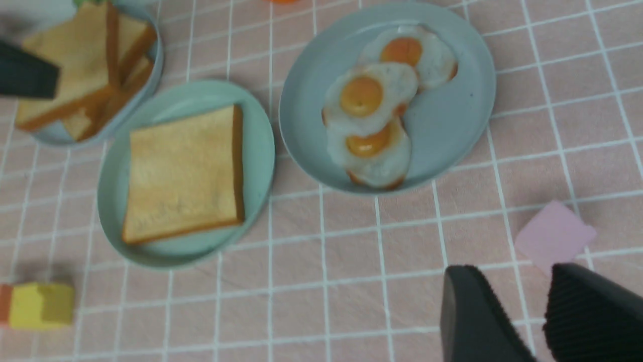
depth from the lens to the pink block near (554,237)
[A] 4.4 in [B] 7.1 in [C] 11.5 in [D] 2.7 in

[C]

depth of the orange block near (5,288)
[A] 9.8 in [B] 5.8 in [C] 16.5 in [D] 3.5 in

[C]

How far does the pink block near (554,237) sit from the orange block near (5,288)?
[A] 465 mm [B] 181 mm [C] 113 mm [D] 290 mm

[A]

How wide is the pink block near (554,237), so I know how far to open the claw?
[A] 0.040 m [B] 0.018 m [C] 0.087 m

[A]

